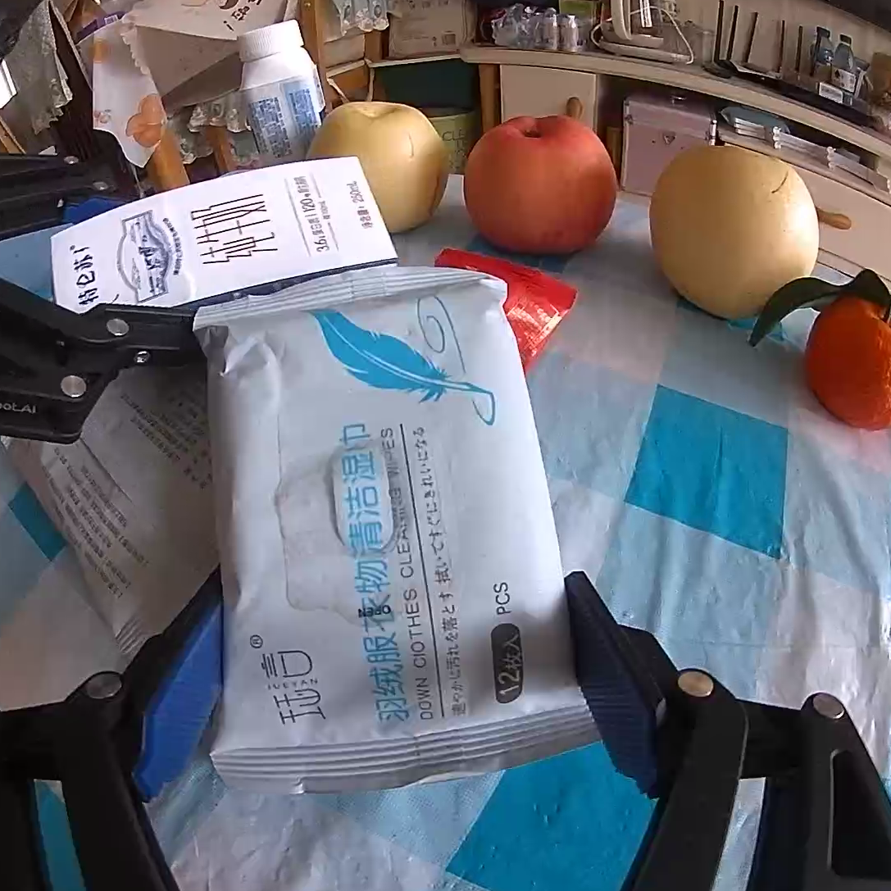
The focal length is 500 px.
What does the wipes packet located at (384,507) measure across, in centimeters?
About 7.5 centimeters across.
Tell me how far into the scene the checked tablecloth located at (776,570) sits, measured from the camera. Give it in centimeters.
I'd say 11.5 centimeters.
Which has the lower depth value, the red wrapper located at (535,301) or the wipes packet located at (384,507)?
It looks like the wipes packet is nearer.
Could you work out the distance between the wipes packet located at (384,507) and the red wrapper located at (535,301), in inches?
Just about 3.9 inches.
